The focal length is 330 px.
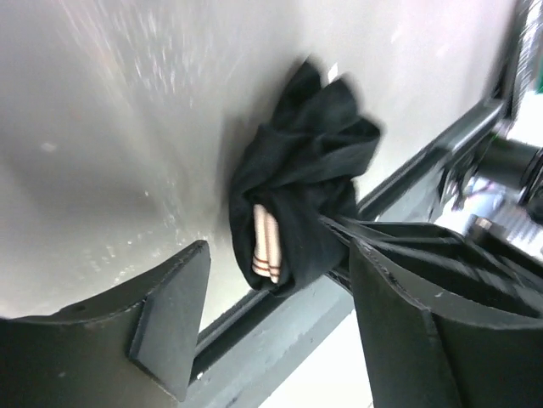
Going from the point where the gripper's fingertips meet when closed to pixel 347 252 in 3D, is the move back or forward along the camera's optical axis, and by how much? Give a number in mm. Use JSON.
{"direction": "forward", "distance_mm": 33}

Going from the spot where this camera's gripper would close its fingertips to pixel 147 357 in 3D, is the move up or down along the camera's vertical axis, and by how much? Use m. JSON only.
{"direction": "down", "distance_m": 0.018}

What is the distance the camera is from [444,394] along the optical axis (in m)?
0.07

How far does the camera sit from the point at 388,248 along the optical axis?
0.547 feet

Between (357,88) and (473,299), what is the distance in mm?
139

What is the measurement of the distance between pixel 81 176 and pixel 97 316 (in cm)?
7.1

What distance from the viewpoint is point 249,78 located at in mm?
150

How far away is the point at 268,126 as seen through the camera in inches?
5.83

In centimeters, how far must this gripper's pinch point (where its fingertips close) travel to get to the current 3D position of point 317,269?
3.3

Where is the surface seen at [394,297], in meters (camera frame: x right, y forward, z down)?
(0.032, 0.089, 0.025)

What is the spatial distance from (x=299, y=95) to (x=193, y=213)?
0.08 meters

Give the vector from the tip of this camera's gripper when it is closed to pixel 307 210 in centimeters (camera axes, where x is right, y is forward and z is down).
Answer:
(1.5, 2.1, -1.6)

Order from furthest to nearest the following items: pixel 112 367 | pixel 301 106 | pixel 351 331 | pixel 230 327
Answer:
1. pixel 351 331
2. pixel 230 327
3. pixel 301 106
4. pixel 112 367

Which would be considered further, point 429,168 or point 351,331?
point 351,331

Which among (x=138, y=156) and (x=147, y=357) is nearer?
(x=147, y=357)

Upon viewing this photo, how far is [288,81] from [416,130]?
17.7 cm

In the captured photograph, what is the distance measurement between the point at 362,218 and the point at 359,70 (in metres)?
0.15

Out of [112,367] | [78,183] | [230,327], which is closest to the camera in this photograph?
[112,367]

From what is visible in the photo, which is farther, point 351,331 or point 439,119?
point 351,331

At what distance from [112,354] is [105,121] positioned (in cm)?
8.3

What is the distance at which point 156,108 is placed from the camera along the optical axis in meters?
0.13

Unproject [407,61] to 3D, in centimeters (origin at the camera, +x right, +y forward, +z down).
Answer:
(9.5, 23.7, -10.3)

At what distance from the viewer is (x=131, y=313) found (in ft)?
0.24

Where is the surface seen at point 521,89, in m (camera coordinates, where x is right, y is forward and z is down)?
(0.276, 0.368, -0.129)

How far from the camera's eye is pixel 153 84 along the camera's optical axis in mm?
122

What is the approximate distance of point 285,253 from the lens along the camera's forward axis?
0.16 metres

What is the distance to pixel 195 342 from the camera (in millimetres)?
125
